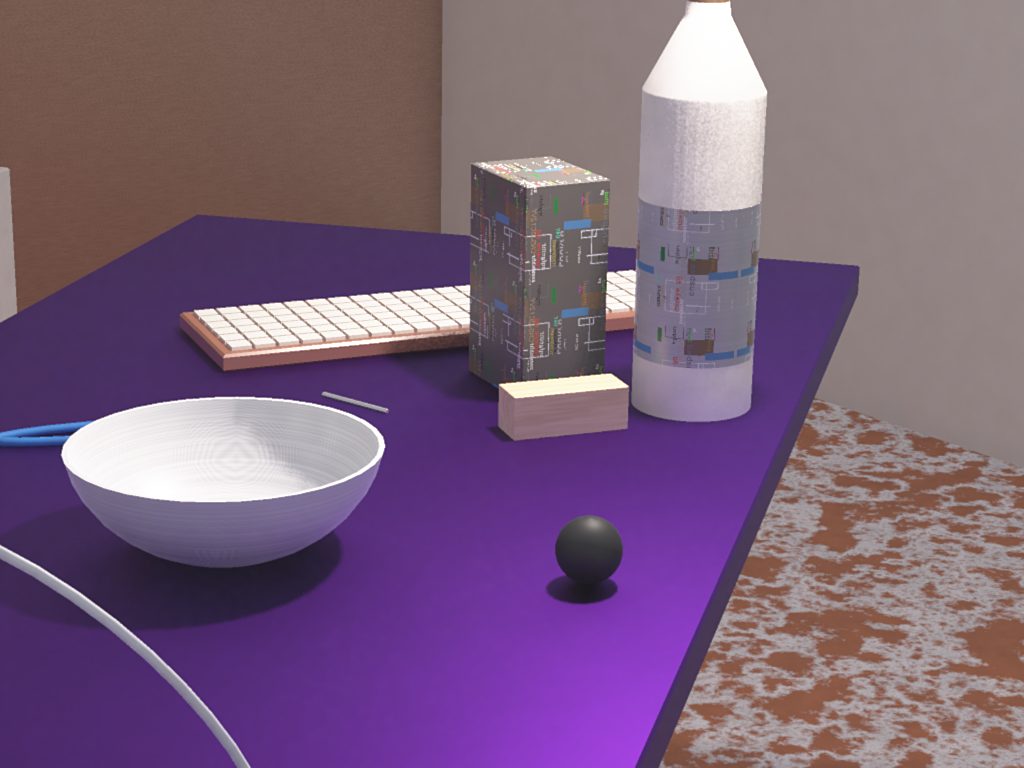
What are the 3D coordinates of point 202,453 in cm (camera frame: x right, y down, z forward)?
(-19.8, 4.4, 137.4)

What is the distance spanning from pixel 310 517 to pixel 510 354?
385mm

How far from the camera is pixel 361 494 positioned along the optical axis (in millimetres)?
1271

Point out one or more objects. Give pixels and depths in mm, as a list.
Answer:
- bowl (223,468): 1373 mm
- bottle (698,222): 1505 mm

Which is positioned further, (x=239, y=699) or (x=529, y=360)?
(x=529, y=360)

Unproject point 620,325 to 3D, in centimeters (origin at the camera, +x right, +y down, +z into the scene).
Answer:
(8.9, -4.8, 176.8)

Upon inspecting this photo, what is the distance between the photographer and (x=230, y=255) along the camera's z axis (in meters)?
1.994

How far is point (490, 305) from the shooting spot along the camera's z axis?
1609 mm

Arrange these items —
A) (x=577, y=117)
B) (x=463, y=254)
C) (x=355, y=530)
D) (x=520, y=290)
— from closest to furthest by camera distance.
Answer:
(x=355, y=530) < (x=520, y=290) < (x=463, y=254) < (x=577, y=117)

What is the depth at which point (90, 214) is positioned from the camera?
4.764m

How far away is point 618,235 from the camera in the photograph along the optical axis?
4.881 meters

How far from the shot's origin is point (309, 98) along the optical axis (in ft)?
16.592

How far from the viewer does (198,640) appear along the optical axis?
3.846 ft

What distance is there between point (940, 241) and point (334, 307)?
258.5 cm

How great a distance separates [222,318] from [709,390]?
1.379ft

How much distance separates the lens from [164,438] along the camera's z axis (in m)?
1.367

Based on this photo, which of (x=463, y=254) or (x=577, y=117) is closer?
(x=463, y=254)

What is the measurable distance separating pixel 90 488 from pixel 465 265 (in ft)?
2.575
